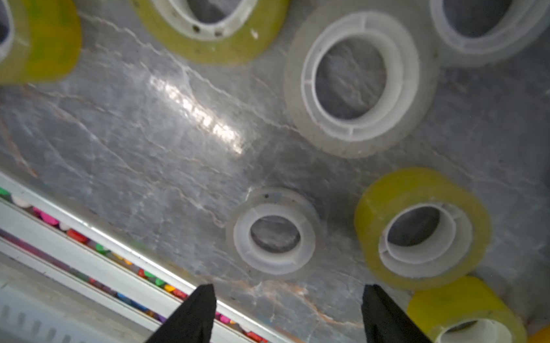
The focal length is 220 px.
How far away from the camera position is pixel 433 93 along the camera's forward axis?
67 mm

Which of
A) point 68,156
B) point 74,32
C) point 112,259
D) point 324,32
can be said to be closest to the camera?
point 324,32

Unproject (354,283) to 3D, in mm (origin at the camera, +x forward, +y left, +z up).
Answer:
(119, -44, -59)

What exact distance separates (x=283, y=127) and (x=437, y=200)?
65mm

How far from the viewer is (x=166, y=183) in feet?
0.36

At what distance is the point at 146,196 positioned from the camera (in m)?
0.11

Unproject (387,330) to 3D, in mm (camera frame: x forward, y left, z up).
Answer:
(75, -40, -53)

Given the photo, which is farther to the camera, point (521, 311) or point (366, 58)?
point (521, 311)

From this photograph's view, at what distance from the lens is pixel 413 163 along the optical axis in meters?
0.09

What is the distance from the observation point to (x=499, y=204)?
0.09 metres

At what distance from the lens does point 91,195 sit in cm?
11.7

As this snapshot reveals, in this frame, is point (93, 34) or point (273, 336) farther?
point (273, 336)

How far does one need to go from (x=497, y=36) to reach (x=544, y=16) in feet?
0.04

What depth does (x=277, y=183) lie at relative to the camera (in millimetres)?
103

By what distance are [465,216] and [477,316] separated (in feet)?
0.18

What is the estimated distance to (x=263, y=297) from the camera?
0.13 meters

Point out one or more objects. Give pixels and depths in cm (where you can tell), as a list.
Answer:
- small clear roll [275,232]
- yellow-green roll [422,228]: 10.3 cm

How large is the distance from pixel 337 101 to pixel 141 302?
0.552 ft
